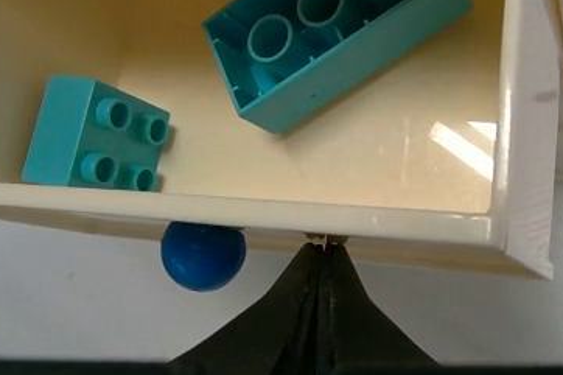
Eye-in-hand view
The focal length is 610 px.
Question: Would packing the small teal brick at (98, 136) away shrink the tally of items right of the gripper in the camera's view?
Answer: no

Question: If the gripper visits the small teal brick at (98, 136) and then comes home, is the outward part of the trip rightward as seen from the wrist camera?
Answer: no

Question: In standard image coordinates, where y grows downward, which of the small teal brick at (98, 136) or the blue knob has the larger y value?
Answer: the blue knob

